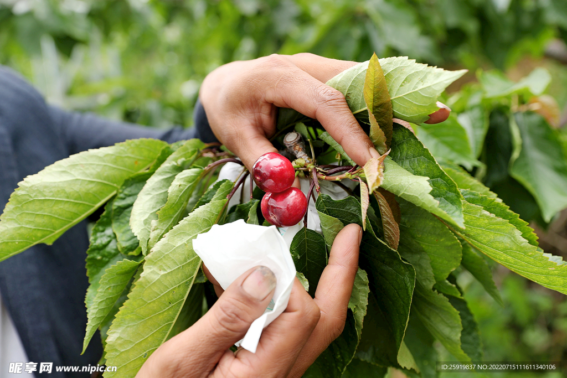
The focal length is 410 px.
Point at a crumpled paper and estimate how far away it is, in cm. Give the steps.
Pixel: (247, 255)
Edge pixels: (226, 225), (278, 315)
Size in pixels = √((278 − 226)² + (315 − 225)²) = 104 px
Physical size ≈ 5.5 cm
Distance = focal length × physical size / size in pixels = 410 × 5.5 / 104 = 21.7 cm
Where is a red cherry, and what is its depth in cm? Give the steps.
Pixel: (284, 207)
Edge pixels: (262, 211), (307, 203)
Size in pixels = √((307 − 262)² + (211 − 203)²) = 46 px
Physical size ≈ 2.5 cm
Distance = focal length × physical size / size in pixels = 410 × 2.5 / 46 = 22.3 cm
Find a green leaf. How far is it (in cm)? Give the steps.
Pixel: (401, 86)
Edge pixels: (326, 83), (464, 73)
Size in pixels = √((464 − 326)² + (83 − 73)²) = 138 px
Physical size ≈ 7.2 cm
Distance = focal length × physical size / size in pixels = 410 × 7.2 / 138 = 21.4 cm
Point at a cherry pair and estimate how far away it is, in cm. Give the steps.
Pixel: (279, 190)
Edge pixels: (266, 153), (290, 226)
Size in pixels = √((290 − 266)² + (226 − 153)²) = 77 px
Physical size ≈ 4.1 cm
Distance = focal length × physical size / size in pixels = 410 × 4.1 / 77 = 21.8 cm
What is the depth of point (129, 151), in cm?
30.2
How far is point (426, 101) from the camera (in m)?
0.208
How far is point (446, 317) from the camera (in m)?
0.260
